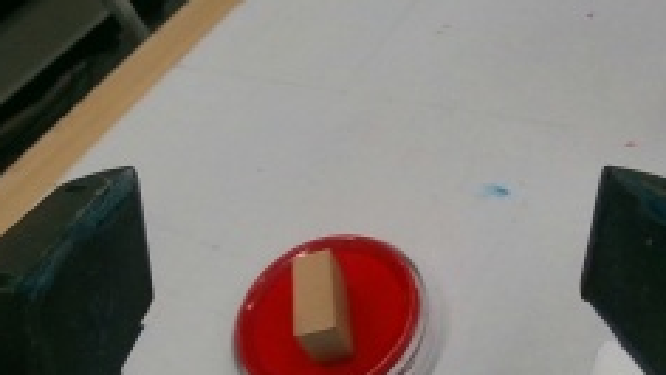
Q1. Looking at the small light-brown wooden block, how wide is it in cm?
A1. approximately 1.8 cm

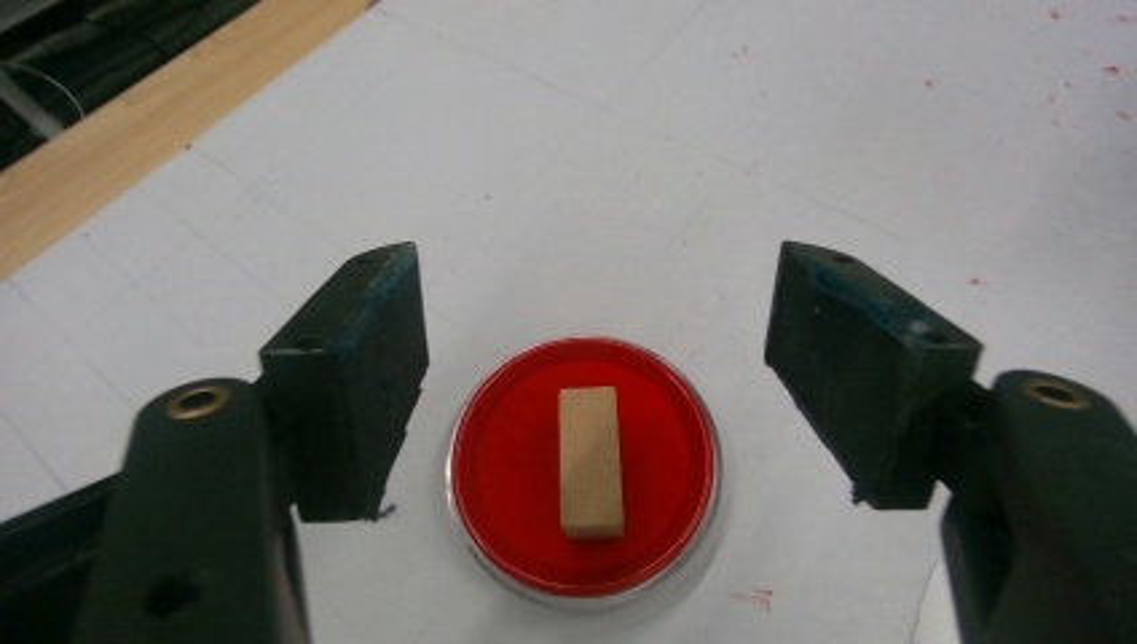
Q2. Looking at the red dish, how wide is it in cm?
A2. approximately 7.6 cm

